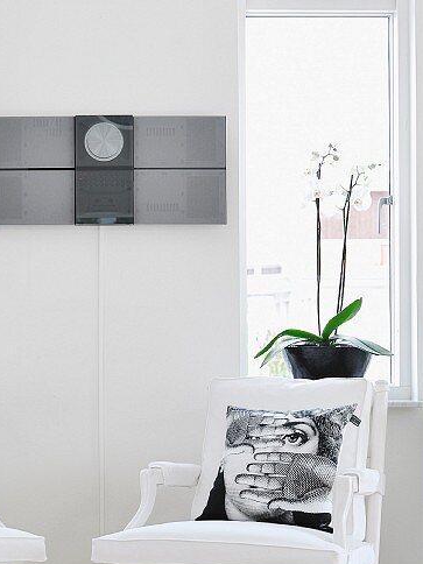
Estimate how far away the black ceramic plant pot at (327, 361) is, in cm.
409.8
